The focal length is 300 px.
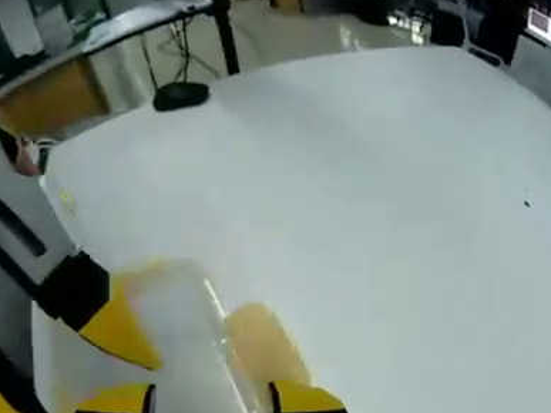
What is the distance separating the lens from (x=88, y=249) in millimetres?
274

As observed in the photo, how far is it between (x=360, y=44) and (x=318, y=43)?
480 mm

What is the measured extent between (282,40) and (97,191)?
322.1 cm

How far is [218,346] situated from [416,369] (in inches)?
6.21

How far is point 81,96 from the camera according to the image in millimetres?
1453

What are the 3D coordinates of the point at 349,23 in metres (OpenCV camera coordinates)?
(1.172, -2.559, 3.605)

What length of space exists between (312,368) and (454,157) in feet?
1.10

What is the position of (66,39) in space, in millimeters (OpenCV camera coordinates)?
(-1199, -1110, 1327)

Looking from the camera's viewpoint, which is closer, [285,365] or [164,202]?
[285,365]

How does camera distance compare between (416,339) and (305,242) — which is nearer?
(416,339)

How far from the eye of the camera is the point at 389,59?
0.63 m

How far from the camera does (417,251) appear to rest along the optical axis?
0.26m

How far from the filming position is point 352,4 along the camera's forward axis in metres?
3.84

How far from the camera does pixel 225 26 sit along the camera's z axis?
2.239 ft

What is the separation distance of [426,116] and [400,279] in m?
0.32

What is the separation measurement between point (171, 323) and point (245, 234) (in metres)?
0.11

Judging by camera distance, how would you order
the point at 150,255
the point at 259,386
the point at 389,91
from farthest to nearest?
the point at 389,91 → the point at 150,255 → the point at 259,386

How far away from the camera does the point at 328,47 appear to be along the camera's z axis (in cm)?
278.2

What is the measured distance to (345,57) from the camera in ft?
2.03

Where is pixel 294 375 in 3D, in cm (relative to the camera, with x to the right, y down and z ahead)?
(1.8, 11.9, 19.3)

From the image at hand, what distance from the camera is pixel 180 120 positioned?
0.45 metres

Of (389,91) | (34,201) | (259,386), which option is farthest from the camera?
(389,91)
